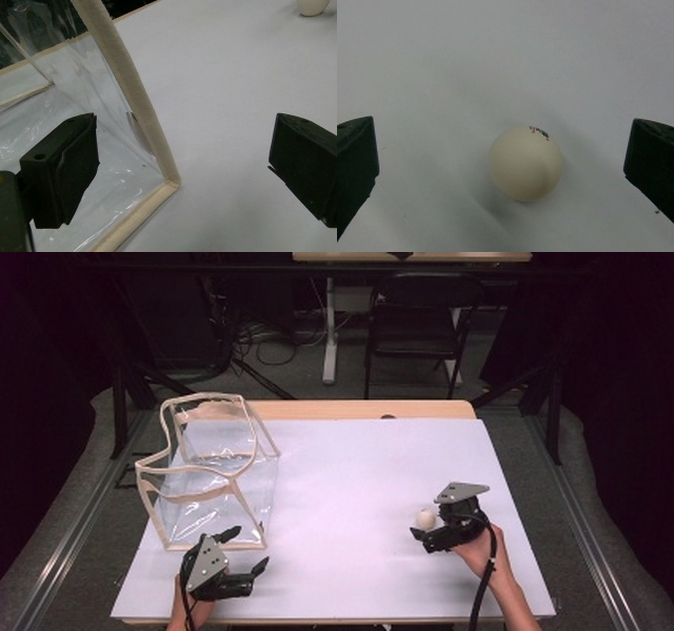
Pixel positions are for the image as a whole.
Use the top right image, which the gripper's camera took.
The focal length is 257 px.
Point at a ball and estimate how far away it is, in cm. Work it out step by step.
Pixel: (526, 163)
Opposite edges: (498, 136), (552, 190)
Apparent size = sqrt((552 - 498)^2 + (190 - 136)^2) = 76 px
Actual size: about 3.9 cm
Depth = focal length * actual size / apparent size = 257 * 3.9 / 76 = 13.2 cm
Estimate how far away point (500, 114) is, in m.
0.173
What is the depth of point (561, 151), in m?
0.164
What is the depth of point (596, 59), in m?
0.201
